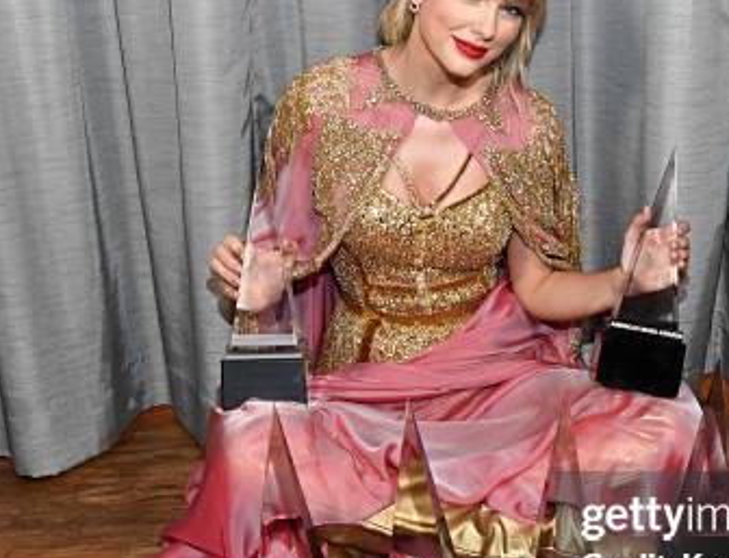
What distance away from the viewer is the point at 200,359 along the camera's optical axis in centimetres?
242

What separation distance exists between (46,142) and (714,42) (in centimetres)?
114

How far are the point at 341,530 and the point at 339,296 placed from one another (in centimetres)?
42

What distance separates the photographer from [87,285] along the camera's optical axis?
7.94 feet

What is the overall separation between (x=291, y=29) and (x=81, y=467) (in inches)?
34.5

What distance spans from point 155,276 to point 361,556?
752mm

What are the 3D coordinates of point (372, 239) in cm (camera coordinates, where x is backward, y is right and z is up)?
(-202, 1, 6)

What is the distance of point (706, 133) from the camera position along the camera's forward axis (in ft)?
7.56

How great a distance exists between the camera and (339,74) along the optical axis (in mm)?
2045

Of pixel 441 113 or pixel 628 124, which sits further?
pixel 628 124

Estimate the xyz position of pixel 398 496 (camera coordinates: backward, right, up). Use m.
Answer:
(-1.82, 0.05, -0.30)

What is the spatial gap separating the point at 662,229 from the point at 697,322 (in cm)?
56

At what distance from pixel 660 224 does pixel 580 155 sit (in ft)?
1.73

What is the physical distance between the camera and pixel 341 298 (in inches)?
85.2

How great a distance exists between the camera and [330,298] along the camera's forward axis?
2208mm

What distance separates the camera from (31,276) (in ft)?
7.78

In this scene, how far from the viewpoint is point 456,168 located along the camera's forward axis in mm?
2015

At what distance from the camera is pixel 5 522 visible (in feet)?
7.52

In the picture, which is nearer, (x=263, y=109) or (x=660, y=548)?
(x=660, y=548)

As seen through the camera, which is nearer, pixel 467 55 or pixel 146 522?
pixel 467 55

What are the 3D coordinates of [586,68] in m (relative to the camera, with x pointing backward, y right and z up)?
(-2.39, 0.39, 0.37)
